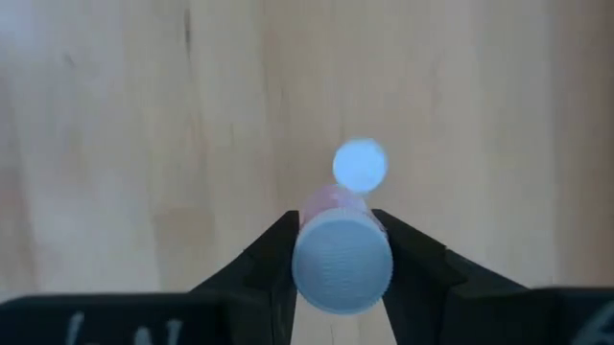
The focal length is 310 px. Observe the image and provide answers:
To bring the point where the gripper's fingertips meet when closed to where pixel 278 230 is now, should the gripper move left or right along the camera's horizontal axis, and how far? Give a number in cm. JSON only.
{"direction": "left", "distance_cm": 1.8}

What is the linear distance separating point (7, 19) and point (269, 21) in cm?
19.5

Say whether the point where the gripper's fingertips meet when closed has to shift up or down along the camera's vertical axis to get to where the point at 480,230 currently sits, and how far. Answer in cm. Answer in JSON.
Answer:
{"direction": "down", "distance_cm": 2.4}

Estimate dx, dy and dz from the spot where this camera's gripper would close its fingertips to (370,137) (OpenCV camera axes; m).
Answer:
(0.034, -0.040, 0.104)

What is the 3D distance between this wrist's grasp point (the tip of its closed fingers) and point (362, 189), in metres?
0.050

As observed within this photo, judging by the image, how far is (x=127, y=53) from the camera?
0.725 ft

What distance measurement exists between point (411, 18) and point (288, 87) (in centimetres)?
9.4

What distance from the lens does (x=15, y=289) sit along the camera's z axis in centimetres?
24.0

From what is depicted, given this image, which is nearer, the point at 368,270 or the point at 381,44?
the point at 368,270

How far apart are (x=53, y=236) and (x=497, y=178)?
0.329m

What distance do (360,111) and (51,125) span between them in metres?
0.229

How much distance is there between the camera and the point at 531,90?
0.203m

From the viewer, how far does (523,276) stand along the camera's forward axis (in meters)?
0.211

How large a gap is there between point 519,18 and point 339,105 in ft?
0.430

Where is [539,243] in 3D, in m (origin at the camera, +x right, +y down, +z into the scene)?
(0.160, 0.052, 0.209)

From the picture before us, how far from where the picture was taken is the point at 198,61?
218mm

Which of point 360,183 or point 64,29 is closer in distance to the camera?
point 360,183

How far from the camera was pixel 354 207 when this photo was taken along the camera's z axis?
8.2cm

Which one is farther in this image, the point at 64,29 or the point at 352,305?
the point at 64,29

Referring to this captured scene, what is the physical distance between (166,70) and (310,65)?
103 millimetres

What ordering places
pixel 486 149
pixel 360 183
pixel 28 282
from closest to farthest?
pixel 360 183
pixel 486 149
pixel 28 282

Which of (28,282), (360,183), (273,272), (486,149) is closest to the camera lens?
(273,272)

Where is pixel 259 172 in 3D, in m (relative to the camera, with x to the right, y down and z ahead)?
(-0.033, 0.003, 0.220)

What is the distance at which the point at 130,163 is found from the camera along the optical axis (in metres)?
0.226

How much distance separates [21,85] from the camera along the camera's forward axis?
8.99 inches

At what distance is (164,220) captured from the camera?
0.227 meters

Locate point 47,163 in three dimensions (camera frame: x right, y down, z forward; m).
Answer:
(-0.196, -0.004, 0.231)
